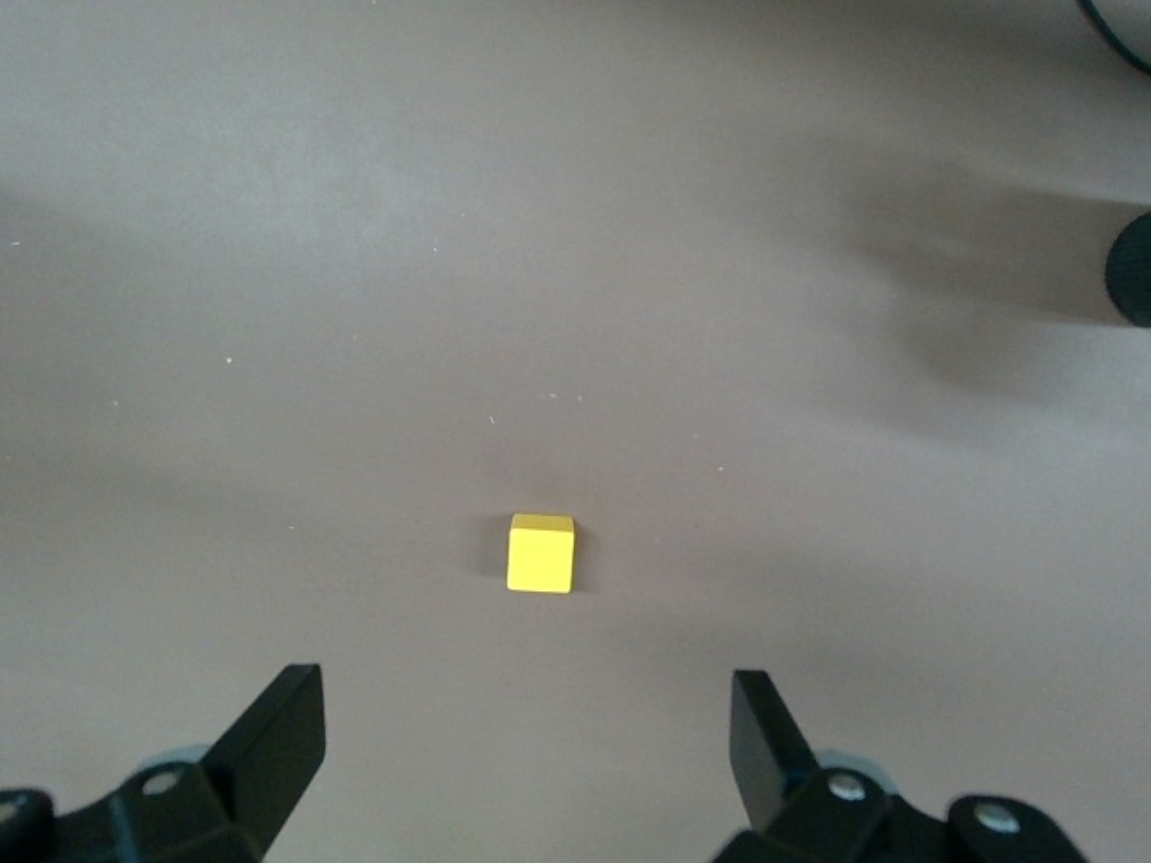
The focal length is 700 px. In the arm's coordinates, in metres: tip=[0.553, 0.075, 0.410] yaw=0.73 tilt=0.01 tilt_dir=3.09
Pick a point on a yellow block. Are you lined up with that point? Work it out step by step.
Yellow block: pixel (542, 540)
Spot straight below the gripper: (566, 453)
Gap right in the image ~ -0.018 m
Gap up in the image ~ -0.062 m
Image right, in the arm's axes = (cos(yaw), sin(yaw)) = (cos(0.73), sin(0.73)) = (0.745, 0.667)
Image up, in the arm's axes = (-sin(yaw), cos(yaw)) = (-0.667, 0.745)
Move = gap right * image right + gap up * image up = -0.018 * (0.745, 0.667) + (-0.062) * (-0.667, 0.745) = (0.028, -0.058) m
New position = tip + move = (0.553, 0.075) + (0.028, -0.058) = (0.581, 0.017) m
Distance to move = sqrt(0.028**2 + (-0.058)**2) = 0.064 m
Lined up (within 0.02 m)? 0.064 >= 0.02, so no
